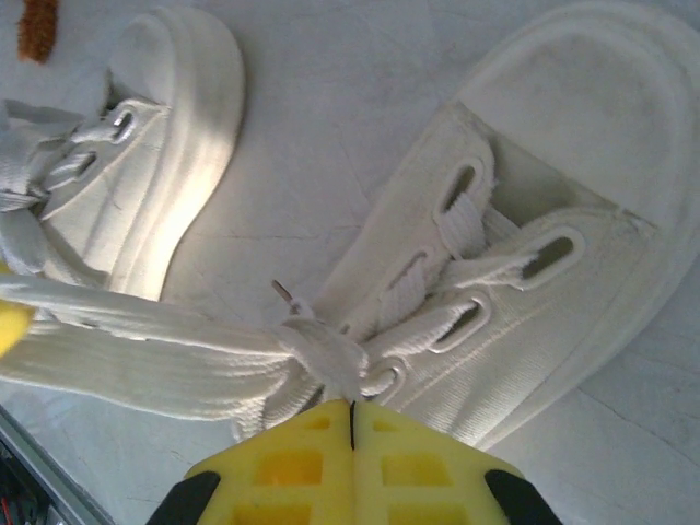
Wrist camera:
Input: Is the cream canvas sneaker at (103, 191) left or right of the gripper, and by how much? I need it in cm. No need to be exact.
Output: Left by 14 centimetres.
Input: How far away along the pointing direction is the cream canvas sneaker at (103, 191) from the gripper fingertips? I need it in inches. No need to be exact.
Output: 6 inches.
